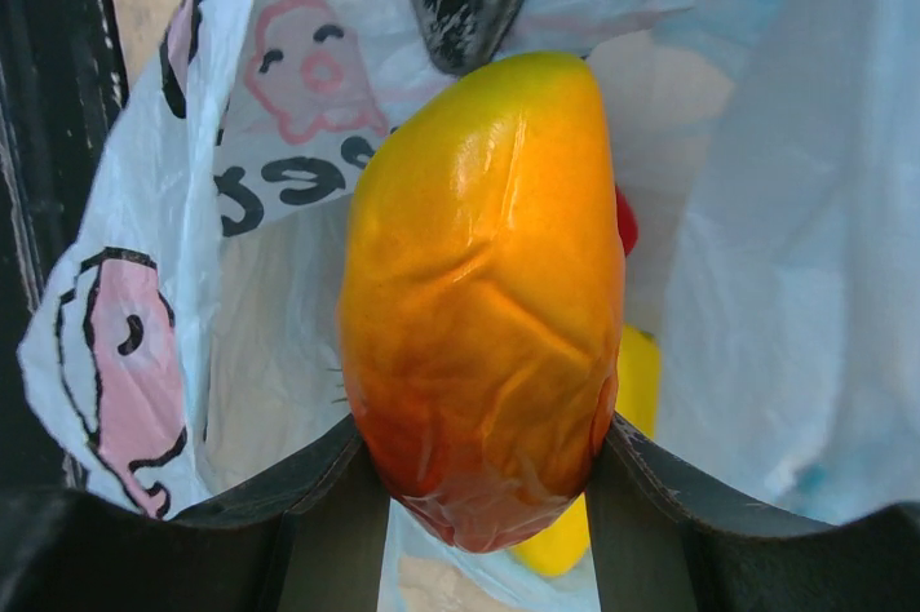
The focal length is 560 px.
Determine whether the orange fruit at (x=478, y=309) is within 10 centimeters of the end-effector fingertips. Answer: Yes
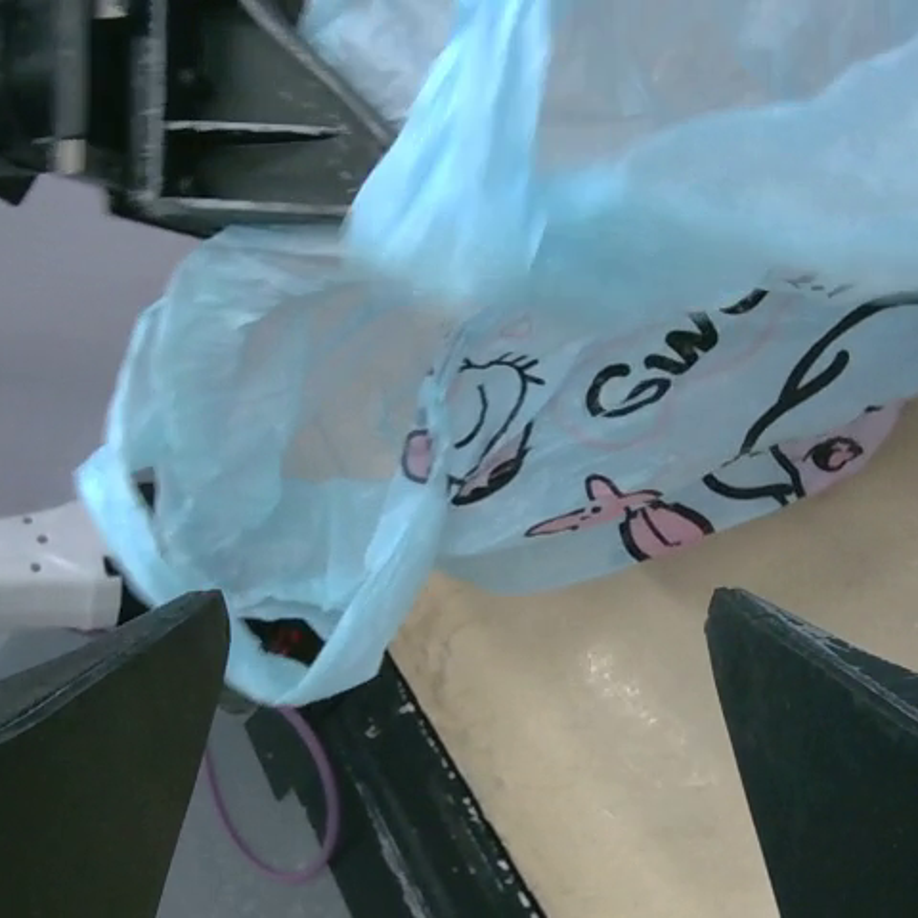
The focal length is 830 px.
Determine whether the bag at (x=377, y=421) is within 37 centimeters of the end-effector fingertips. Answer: Yes
